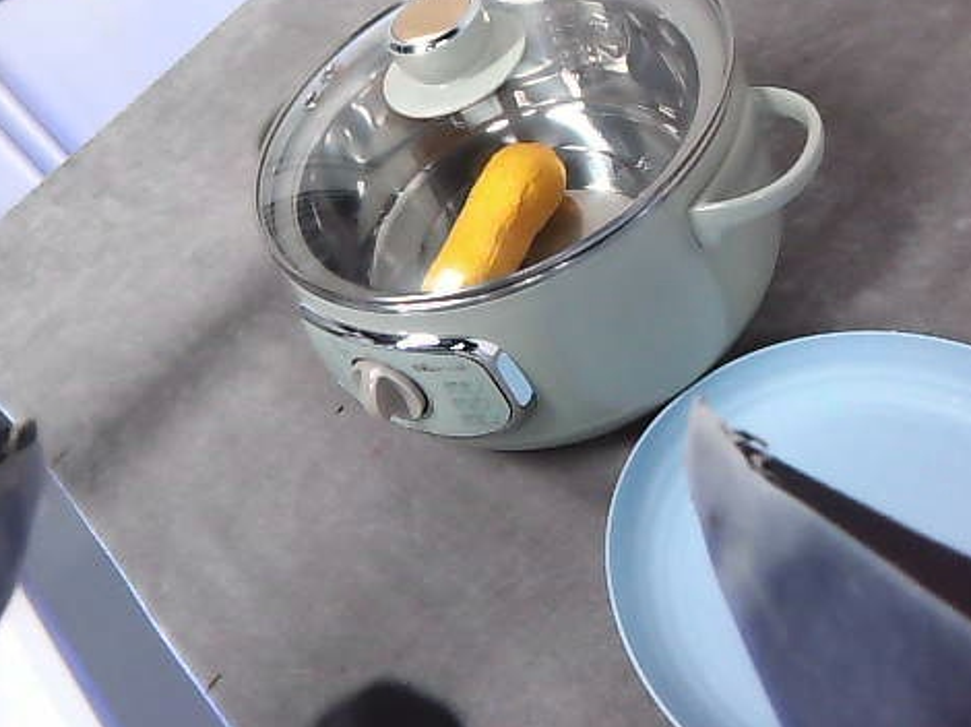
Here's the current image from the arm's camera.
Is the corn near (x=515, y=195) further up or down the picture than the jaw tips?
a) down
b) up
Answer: b
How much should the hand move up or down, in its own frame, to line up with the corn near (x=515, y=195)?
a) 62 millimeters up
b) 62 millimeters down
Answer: b
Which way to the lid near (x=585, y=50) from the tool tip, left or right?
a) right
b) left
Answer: a
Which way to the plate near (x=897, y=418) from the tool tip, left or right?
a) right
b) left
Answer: a
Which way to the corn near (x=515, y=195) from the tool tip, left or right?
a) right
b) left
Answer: a
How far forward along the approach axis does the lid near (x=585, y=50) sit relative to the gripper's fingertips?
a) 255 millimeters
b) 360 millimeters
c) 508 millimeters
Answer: b
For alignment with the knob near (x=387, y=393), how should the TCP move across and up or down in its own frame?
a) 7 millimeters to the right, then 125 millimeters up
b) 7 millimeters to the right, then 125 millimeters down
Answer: b
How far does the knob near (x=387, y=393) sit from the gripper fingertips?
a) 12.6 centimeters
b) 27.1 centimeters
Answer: b
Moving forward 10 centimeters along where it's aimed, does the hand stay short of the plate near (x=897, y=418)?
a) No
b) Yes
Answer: b
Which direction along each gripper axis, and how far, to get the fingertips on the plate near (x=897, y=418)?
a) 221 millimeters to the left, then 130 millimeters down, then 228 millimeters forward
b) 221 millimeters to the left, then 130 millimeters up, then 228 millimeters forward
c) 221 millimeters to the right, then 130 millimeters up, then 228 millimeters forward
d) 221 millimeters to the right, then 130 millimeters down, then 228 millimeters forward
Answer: d
